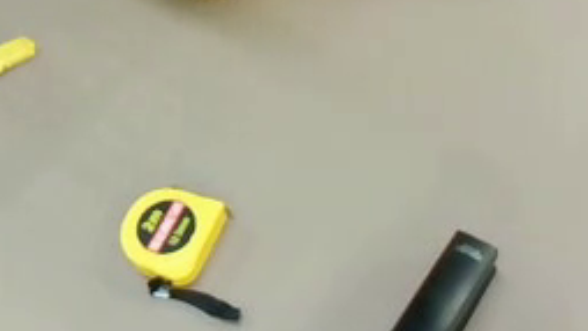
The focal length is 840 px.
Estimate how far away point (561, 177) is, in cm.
51.4
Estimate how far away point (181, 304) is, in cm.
52.4
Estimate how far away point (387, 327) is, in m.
0.489
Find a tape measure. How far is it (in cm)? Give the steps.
Pixel: (174, 225)
Edge pixels: (170, 188), (183, 303)
Apparent span = sqrt((183 - 170)**2 + (303 - 188)**2) = 116 px
Actual span ~ 7.5 cm
Depth = focal length * actual span / apparent span = 840 * 7.5 / 116 = 54.3 cm
